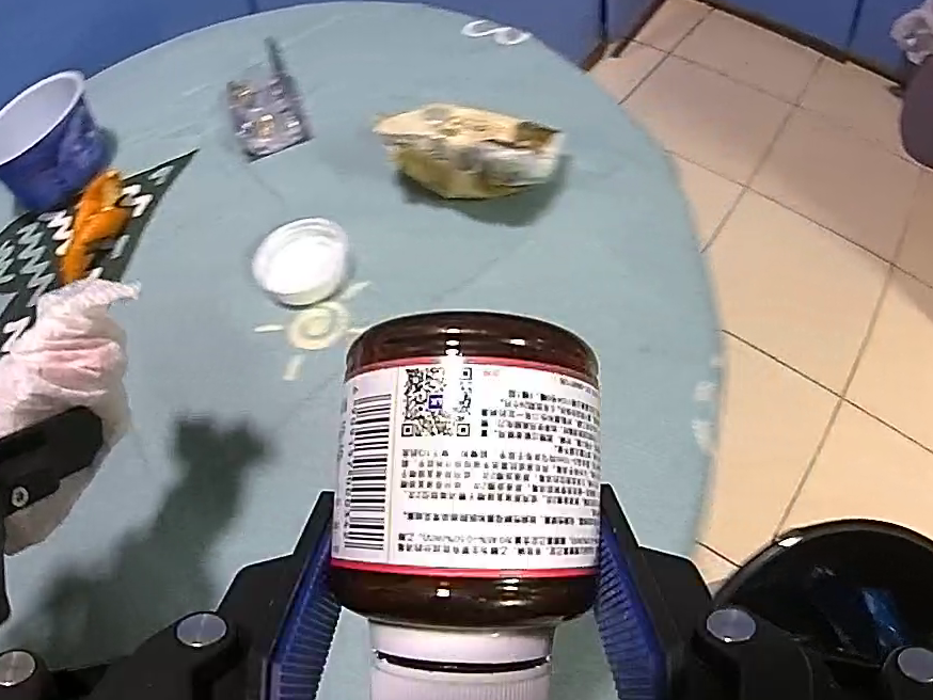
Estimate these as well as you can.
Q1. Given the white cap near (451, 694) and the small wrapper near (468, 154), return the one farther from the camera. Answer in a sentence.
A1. The small wrapper lies farther out.

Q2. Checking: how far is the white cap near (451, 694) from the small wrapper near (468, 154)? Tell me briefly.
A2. Close to 21.0 cm.

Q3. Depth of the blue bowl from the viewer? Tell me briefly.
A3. 30.2 cm, roughly.

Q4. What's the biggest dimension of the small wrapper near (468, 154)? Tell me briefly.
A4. Looks like 7.5 cm.

